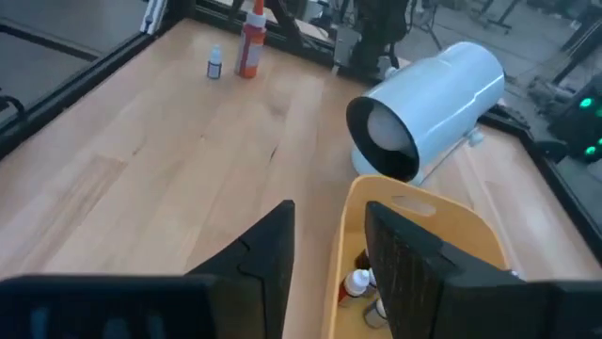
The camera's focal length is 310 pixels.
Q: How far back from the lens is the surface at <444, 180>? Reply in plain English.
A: 452 millimeters.
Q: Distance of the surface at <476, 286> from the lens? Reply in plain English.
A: About 55 millimeters from the camera.
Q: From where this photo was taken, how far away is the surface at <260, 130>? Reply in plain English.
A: Estimated at 404 millimeters.
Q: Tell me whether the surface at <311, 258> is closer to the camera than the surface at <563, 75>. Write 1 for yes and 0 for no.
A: 1
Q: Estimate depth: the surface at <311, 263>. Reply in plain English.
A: The camera is 290 millimeters from the surface at <311, 263>.
